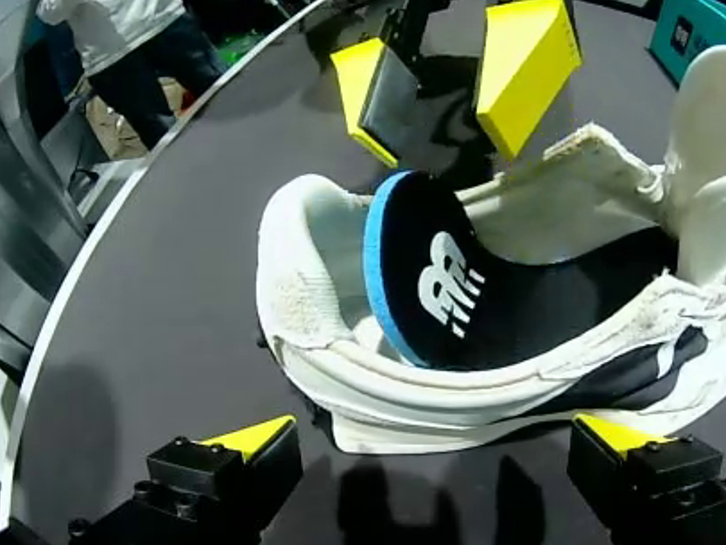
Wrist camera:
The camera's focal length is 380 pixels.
[INFO] d(pixel (275, 67), pixel (287, 239)) (mm): 462
[INFO] sensor-to-pixel (463, 6) distance (mm): 537
[INFO] how much farther pixel (275, 67) is than pixel (725, 393) (mm): 342
[INFO] farther-by pixel (386, 169) vs pixel (287, 239) (mm): 191
